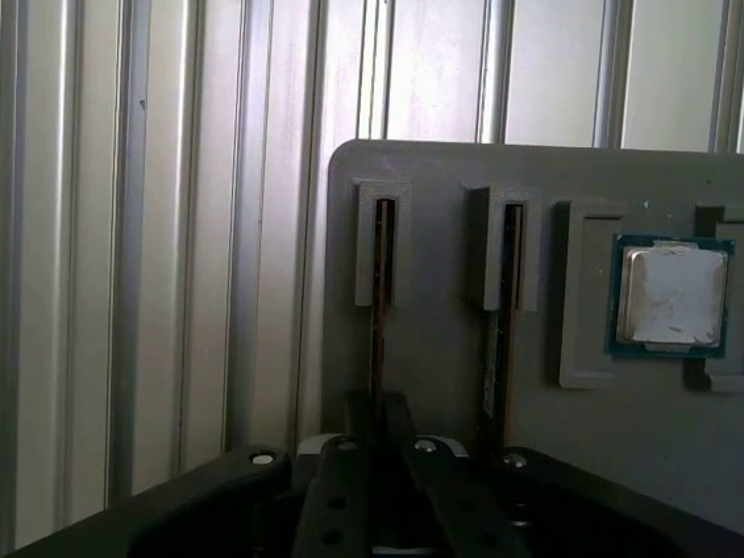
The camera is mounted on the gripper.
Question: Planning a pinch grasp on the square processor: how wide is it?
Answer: 3.5 centimeters

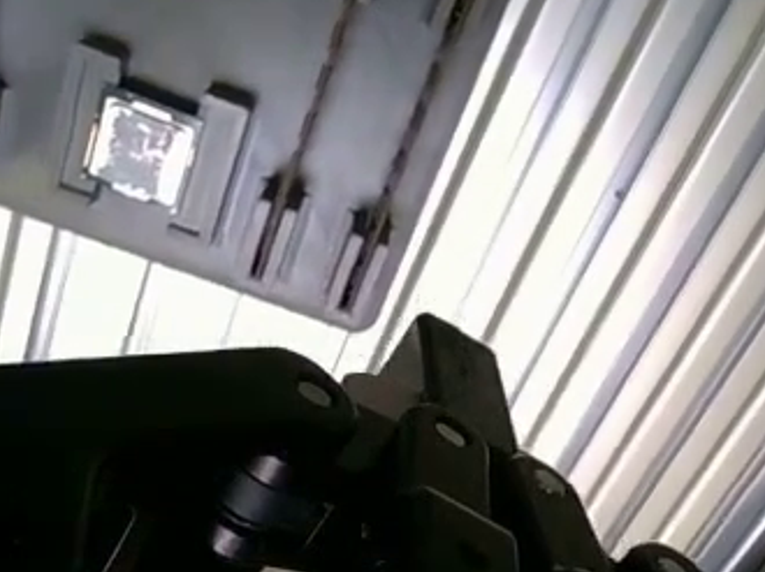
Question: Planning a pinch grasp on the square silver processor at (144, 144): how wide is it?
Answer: 3.6 centimeters

